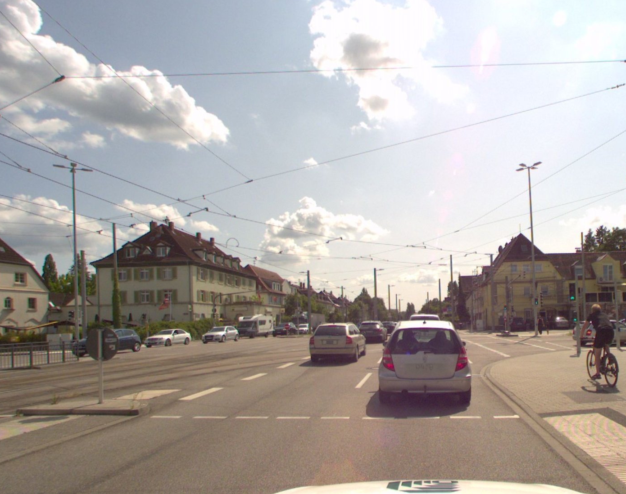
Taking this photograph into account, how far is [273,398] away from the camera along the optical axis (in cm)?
895

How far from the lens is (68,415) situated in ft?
25.7

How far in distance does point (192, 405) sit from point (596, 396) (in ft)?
24.9

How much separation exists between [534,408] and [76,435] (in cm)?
685

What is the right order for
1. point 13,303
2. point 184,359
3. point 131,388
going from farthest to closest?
point 13,303 → point 184,359 → point 131,388

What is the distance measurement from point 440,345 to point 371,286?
173ft

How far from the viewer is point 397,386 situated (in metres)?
7.22

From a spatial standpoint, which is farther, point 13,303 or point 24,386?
point 13,303

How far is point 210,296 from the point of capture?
222 ft

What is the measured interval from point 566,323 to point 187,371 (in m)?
44.1

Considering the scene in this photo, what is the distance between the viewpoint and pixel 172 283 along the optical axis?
209 ft

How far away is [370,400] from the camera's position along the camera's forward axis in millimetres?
8217

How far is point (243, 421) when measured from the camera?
699 centimetres

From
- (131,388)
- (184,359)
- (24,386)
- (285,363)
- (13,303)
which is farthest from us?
(13,303)

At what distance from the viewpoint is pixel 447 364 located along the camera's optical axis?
7.13 meters

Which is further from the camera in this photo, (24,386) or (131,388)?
(24,386)

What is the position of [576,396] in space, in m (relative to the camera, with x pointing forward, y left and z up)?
(7.07, -4.91, -2.72)

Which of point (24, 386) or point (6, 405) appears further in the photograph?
point (24, 386)

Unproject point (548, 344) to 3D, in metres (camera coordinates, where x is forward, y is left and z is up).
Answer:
(22.35, -13.45, -5.35)

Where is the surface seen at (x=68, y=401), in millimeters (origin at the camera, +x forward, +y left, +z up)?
(9724, 4706, -3123)

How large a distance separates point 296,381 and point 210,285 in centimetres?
5795

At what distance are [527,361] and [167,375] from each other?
38.6 feet

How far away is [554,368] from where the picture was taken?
11.5m
